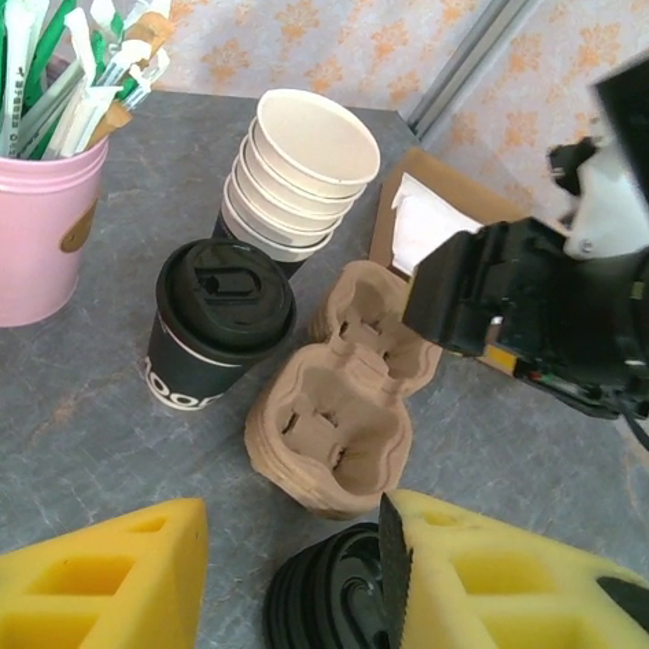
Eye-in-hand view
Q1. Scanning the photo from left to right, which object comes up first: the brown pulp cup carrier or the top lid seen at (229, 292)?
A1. The top lid.

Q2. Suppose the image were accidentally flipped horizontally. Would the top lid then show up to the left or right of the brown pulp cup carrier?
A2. Right.

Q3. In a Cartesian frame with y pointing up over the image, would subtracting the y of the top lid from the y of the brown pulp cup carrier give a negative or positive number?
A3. Negative.

